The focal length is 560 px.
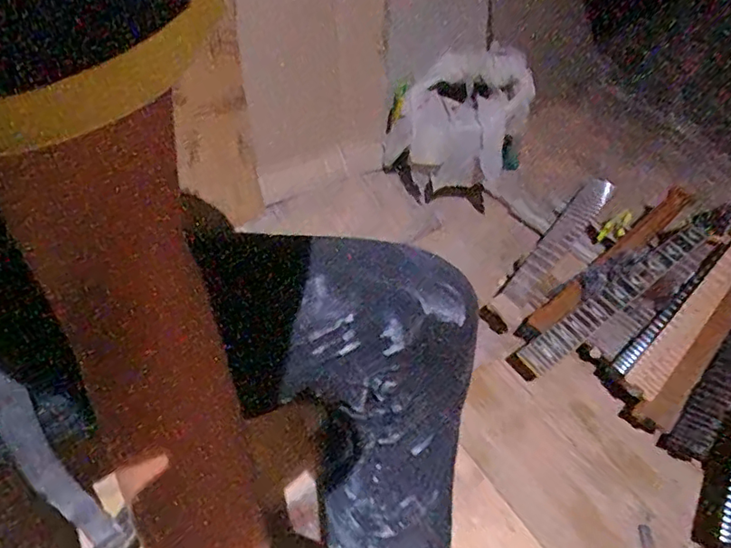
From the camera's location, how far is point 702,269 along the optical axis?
1.073 metres

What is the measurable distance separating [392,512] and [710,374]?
744mm

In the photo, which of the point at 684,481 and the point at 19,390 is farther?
the point at 684,481

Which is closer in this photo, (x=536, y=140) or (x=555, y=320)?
(x=555, y=320)

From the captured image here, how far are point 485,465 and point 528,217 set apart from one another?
0.597 m

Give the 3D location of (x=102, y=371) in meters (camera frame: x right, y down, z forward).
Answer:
(-0.191, 0.071, 0.409)

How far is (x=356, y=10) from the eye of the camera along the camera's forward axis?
1.271m

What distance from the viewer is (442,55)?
122.6cm

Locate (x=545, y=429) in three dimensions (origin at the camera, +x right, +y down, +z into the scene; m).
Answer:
(0.317, 0.274, 0.990)

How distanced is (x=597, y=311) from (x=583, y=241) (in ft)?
0.849

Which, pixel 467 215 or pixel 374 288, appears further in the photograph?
pixel 467 215

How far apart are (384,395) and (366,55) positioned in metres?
1.041

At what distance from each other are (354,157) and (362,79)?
182 millimetres

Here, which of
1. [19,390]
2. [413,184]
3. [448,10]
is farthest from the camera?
[413,184]

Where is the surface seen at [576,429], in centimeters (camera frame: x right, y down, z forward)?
(37.0, 27.3, 98.7)

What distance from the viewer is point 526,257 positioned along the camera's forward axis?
1162 millimetres

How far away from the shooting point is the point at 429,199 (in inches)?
51.17

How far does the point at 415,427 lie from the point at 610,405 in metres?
0.662

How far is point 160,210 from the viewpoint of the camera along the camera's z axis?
407mm

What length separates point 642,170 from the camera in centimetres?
129.0

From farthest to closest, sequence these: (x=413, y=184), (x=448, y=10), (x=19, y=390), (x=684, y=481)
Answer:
(x=413, y=184)
(x=448, y=10)
(x=684, y=481)
(x=19, y=390)

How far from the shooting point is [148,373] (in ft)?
1.372

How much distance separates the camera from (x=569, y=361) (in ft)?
3.390
